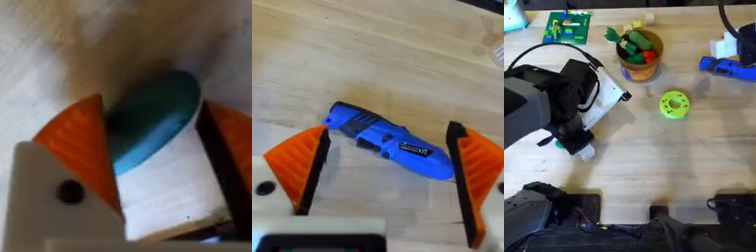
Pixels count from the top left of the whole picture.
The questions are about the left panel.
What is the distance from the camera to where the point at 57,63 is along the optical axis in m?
0.163

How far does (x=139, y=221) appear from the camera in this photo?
27.1 centimetres

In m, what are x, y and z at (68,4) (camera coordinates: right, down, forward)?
(-0.023, -0.048, 0.142)

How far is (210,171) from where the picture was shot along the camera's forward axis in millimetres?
229

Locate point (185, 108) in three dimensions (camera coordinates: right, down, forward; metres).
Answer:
(0.027, -0.008, 0.182)

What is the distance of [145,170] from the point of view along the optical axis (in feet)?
0.749

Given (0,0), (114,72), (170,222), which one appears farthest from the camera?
(170,222)

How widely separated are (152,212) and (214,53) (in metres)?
0.136

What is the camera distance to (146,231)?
27.7 cm

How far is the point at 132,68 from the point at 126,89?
0.015 m

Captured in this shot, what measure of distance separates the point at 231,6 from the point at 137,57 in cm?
4.2

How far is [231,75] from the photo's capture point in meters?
0.172

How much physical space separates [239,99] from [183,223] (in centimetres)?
12.0

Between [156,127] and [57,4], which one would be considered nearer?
[57,4]

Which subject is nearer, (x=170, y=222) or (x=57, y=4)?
(x=57, y=4)

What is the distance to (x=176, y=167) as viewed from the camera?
0.231 metres

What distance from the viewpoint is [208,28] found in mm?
153

